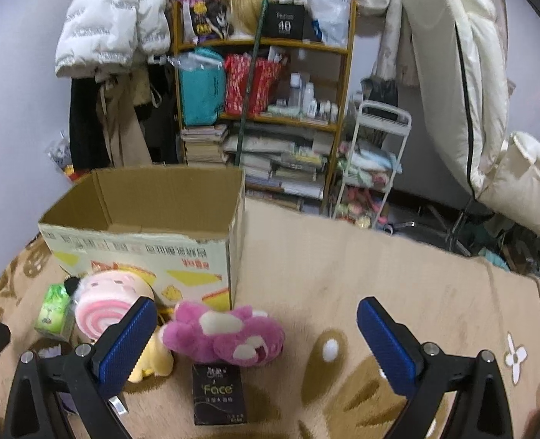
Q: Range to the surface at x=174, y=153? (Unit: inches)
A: The surface at x=174, y=153 sits about 43.0 inches away.
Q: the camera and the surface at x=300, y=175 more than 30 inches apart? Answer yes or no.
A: Yes
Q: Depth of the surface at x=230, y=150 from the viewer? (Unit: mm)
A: The depth is 1018 millimeters.
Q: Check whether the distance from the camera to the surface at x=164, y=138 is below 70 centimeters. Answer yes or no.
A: No
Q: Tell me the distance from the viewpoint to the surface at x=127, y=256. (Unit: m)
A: Its depth is about 0.202 meters.
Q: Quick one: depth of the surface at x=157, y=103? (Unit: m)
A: It's about 0.945 meters away.
